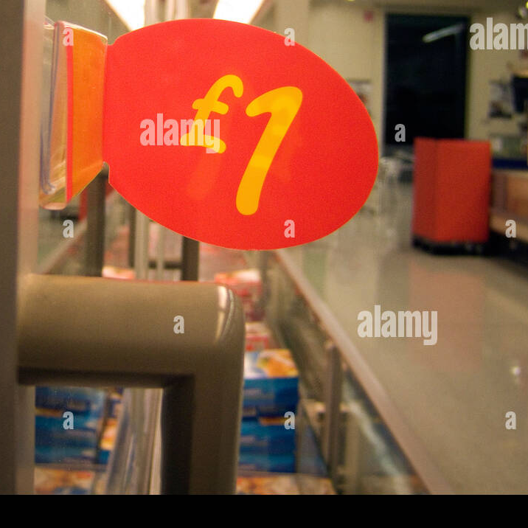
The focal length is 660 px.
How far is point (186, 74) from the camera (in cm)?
109.5
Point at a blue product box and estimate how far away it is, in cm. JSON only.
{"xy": [70, 398], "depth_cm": 135.4}
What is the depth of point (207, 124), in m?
1.09
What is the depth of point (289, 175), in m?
1.09
